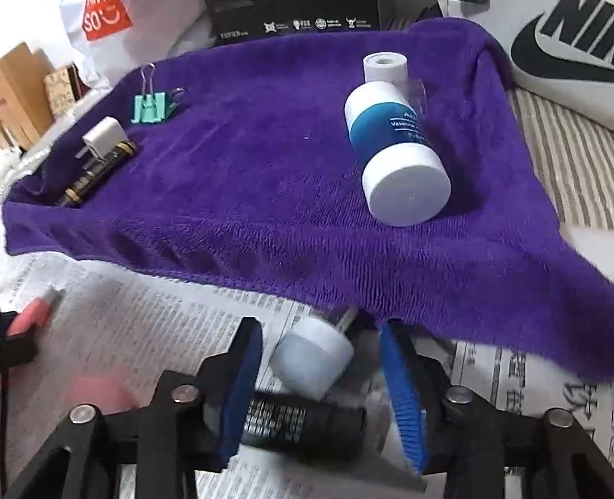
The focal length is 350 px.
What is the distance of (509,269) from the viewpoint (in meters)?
0.093

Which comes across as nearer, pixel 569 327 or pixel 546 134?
pixel 569 327

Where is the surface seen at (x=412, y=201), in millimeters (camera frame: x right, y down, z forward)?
(43, -20, 138)

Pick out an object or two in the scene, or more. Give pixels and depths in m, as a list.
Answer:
- black bottle (307,426): 0.102 m

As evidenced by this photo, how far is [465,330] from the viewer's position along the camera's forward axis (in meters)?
0.115

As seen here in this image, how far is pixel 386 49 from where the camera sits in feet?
0.754

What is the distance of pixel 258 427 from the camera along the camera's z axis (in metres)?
0.105

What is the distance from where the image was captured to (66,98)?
0.643m

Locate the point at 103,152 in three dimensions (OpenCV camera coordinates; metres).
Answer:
(-0.165, -0.076, 0.239)

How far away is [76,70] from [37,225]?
2.259 feet

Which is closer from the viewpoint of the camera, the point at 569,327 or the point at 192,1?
the point at 569,327

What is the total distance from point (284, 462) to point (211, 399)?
49 mm

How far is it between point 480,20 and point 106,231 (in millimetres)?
280

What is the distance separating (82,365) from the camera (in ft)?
0.468

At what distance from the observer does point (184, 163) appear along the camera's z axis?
8.57 inches

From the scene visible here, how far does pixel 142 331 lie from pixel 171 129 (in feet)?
0.570

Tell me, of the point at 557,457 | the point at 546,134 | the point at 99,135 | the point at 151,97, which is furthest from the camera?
the point at 151,97

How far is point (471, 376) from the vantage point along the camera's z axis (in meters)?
0.110
